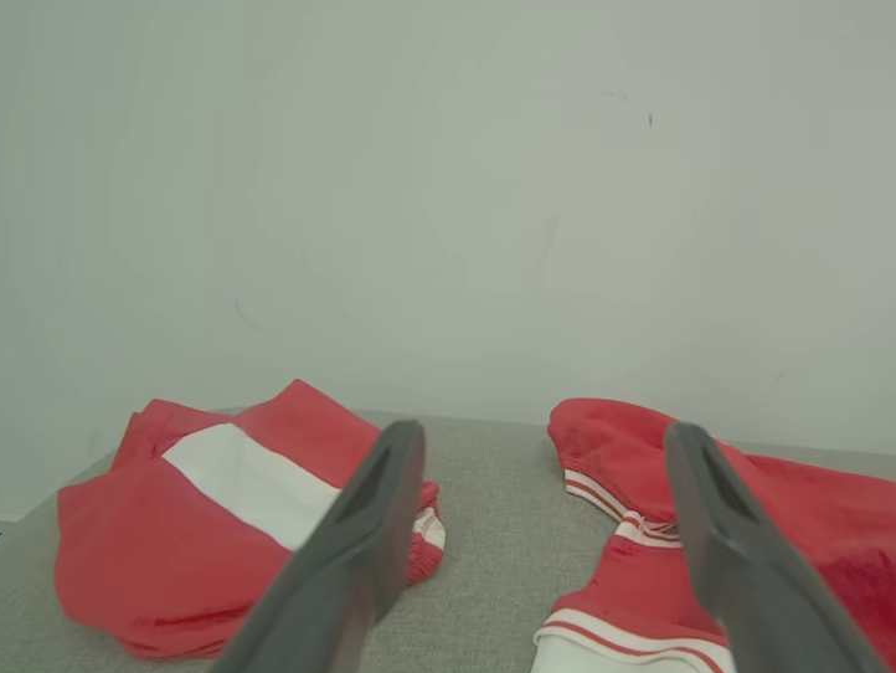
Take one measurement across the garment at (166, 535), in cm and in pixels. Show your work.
Actual size ≈ 13.5 cm
Edges: (96, 627), (272, 399)
Size in pixels = √((272 - 96)² + (627 - 399)²) = 288 px
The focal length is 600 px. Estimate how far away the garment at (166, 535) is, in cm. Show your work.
Distance = focal length × actual size / size in pixels = 600 × 13.5 / 288 = 28.1 cm
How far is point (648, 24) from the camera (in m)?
0.539
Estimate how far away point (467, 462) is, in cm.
42.5
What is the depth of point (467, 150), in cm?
58.4
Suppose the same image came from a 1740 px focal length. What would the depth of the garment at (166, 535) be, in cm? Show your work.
Distance = focal length × actual size / size in pixels = 1740 × 13.5 / 288 = 81.6 cm
